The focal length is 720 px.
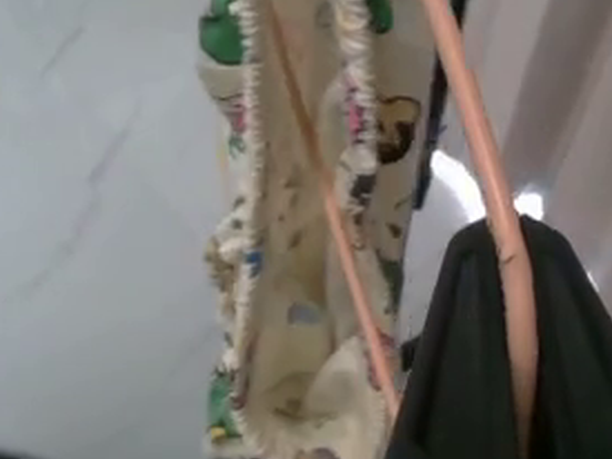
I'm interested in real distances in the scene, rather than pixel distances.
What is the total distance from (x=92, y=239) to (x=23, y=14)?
0.707 meters

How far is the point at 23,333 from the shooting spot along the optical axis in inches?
53.64

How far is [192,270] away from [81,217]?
25.2 cm

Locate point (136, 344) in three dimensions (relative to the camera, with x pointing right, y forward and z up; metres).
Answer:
(-0.292, 1.352, -0.204)

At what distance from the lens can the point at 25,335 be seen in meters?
1.359

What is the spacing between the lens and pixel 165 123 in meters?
1.684

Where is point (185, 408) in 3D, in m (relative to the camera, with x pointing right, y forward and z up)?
(-0.199, 1.278, -0.305)

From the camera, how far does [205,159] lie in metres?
1.626

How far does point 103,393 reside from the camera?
4.238 feet

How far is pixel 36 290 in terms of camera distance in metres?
1.416

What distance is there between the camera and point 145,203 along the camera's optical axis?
155.1 cm

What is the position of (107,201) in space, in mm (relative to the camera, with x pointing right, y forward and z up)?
(-387, 1548, 55)

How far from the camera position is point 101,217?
1524mm

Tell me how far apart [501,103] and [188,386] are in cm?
79.8

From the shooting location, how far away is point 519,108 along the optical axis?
1373 mm
